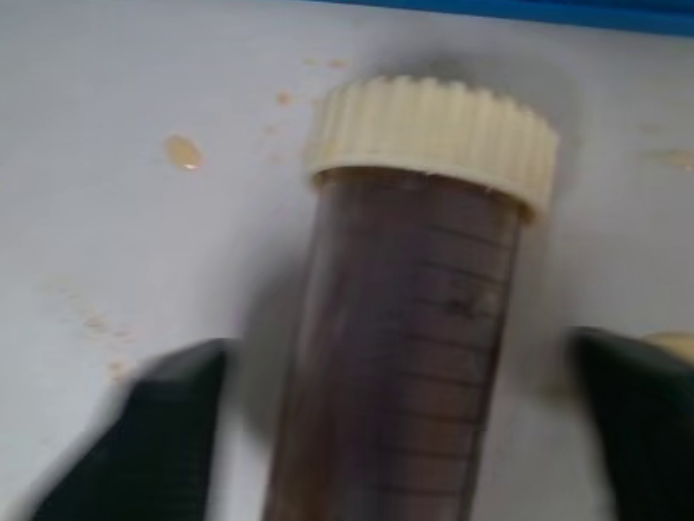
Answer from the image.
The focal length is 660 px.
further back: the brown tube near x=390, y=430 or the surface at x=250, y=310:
The surface at x=250, y=310
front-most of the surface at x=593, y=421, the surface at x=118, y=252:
The surface at x=593, y=421
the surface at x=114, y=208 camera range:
0.121 metres
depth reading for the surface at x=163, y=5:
0.125 metres
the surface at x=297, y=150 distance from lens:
0.118 metres
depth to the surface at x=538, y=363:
0.106 metres
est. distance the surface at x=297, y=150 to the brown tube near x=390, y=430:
0.056 metres
